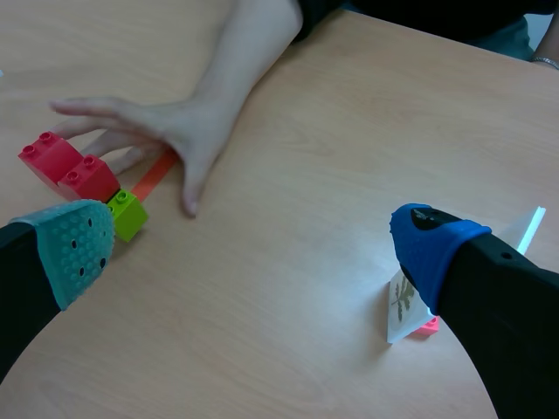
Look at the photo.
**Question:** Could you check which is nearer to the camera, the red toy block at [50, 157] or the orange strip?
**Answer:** red toy block

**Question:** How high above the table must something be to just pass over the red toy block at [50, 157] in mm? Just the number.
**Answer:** 103

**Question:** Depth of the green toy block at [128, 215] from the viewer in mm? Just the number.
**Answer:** 301

